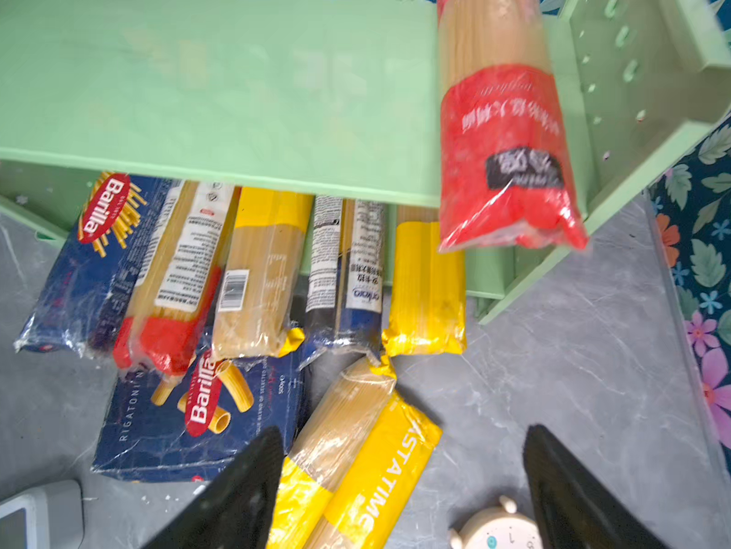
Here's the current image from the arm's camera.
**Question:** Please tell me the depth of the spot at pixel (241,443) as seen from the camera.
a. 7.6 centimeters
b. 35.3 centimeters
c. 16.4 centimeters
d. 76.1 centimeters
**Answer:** b.

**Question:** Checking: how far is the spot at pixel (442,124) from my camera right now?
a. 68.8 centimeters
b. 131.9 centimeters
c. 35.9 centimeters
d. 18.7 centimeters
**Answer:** d.

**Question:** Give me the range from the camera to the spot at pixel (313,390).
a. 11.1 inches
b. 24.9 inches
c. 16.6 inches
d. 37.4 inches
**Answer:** c.

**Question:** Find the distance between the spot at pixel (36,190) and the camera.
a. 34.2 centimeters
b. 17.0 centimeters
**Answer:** a.

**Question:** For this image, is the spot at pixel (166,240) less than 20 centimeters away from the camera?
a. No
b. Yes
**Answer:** a.

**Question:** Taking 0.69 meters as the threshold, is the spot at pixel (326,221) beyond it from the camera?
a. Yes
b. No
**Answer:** b.

